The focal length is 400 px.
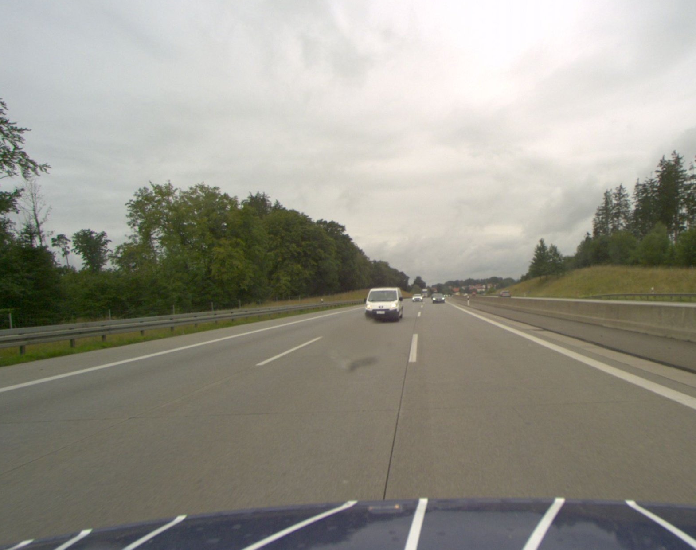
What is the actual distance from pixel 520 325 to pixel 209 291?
4702 cm

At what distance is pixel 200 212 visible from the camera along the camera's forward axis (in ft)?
208

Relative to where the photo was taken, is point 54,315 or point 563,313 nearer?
point 563,313

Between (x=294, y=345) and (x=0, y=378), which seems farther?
(x=294, y=345)

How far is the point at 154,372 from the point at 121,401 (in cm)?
284

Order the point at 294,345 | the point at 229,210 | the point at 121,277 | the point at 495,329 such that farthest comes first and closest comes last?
the point at 229,210 > the point at 121,277 > the point at 495,329 > the point at 294,345

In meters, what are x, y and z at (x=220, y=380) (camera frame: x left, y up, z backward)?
(2.50, -2.20, -8.87)

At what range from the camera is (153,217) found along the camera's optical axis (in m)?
56.4

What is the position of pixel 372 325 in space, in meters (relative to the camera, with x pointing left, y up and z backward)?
(-1.47, -2.62, -20.56)

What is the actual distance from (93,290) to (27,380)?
41.6 m

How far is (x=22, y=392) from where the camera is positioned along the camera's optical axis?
9.06m

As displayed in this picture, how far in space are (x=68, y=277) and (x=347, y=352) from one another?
159 ft

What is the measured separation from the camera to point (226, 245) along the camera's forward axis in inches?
2313

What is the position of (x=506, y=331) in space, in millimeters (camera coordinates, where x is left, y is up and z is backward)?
(-6189, -2177, -14601)

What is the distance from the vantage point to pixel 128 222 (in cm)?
6251

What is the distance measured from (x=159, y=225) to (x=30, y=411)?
53.9 meters

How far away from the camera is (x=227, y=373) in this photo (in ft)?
31.5

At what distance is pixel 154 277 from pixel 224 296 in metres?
12.1

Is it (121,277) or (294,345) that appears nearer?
(294,345)

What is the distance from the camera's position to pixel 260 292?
71325 mm

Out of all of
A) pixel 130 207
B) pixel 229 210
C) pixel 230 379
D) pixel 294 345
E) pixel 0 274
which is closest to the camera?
pixel 230 379

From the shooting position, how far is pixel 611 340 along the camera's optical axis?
1059 cm

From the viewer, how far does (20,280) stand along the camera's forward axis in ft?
140
